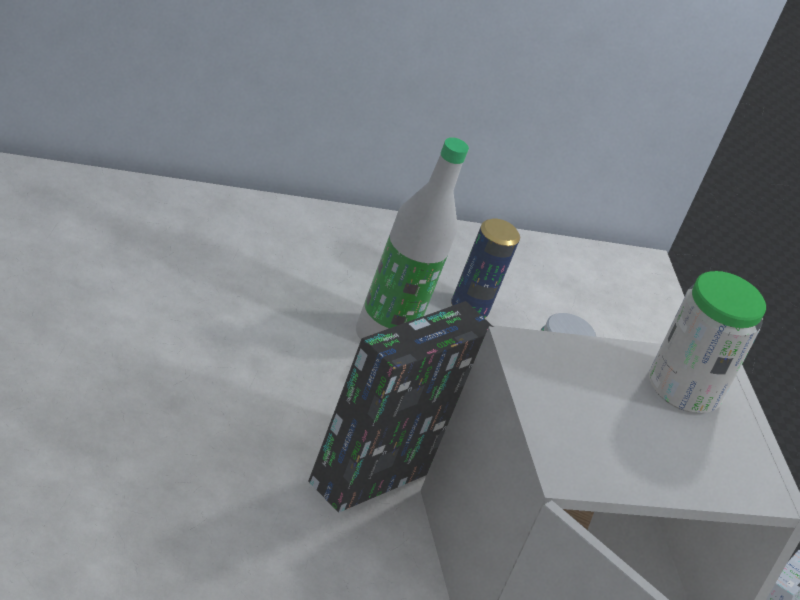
What's the depth to the can located at (487, 265)? Answer in a sentence.

The camera is 9.1 ft from the can located at (487, 265).

the depth at the jar located at (707, 342)? Tell me briefly.

7.6 ft from the camera.

From where the camera stands, is the box located at (397, 405) or the surface at (228, 171) closer? Tell me briefly.

The box located at (397, 405), I think.

depth of the bottle located at (415, 248)
Tell me briefly.

Close to 8.6 ft.

What's the camera's distance to the surface at (621, 568)? Answer in a sentence.

The surface at (621, 568) sits about 7.1 ft away.

Is the surface at (699, 460) at a shallower depth than the surface at (653, 335)?

Yes.

What's the distance to the surface at (583, 417) from the camera position? Tell me briefly.

7.6 ft from the camera.

